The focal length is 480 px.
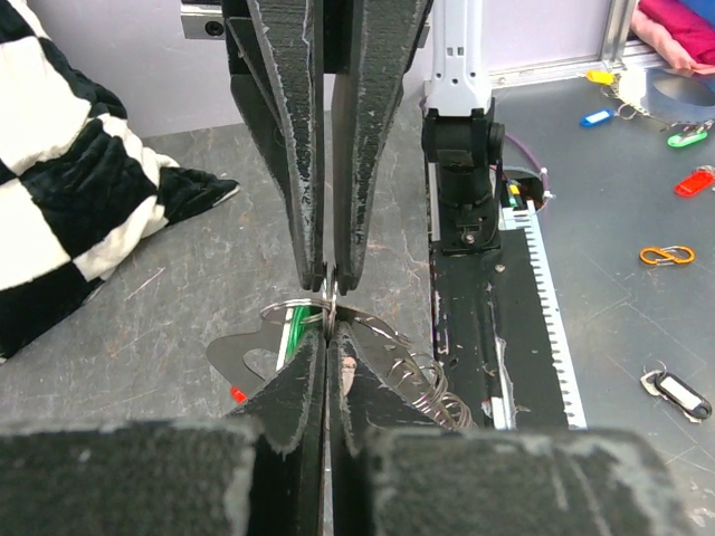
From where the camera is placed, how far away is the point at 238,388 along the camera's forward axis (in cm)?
50.6

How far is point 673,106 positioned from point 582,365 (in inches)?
17.34

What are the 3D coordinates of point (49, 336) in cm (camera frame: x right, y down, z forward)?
(-41.3, 9.2, 62.3)

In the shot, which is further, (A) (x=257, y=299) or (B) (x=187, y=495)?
(A) (x=257, y=299)

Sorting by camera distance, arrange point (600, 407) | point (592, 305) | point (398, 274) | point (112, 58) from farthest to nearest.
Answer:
1. point (112, 58)
2. point (398, 274)
3. point (592, 305)
4. point (600, 407)

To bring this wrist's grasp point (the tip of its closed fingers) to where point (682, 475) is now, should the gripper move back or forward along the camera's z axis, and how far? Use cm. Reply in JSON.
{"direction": "forward", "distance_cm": 25.2}

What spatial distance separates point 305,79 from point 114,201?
0.607m

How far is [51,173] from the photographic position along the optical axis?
587mm

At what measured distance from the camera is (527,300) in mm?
531

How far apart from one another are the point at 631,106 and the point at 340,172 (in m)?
0.738

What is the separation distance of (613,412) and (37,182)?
0.686m

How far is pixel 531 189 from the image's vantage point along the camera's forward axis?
63.8cm

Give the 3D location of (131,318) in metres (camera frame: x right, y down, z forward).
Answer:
(-0.298, 0.067, 0.619)

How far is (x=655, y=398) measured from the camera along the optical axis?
0.444m

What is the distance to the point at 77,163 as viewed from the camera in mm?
603

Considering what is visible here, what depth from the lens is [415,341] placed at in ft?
1.726

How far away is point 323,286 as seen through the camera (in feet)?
0.433

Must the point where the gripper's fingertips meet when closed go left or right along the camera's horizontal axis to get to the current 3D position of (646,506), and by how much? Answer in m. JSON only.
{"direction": "right", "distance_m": 0.027}

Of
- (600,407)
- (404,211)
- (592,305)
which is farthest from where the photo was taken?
(404,211)

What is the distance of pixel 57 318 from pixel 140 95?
18.66 inches

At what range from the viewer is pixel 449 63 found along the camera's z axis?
1.579 feet

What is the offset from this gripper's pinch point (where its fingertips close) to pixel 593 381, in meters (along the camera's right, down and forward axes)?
(0.232, 0.088, 0.315)

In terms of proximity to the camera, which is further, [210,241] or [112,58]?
[112,58]

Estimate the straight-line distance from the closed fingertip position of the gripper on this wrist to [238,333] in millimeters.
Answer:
448

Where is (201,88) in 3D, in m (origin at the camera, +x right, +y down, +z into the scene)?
(-0.290, -0.332, 0.880)

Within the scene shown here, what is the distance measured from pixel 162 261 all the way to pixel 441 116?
430 mm

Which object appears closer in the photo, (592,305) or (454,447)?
(454,447)
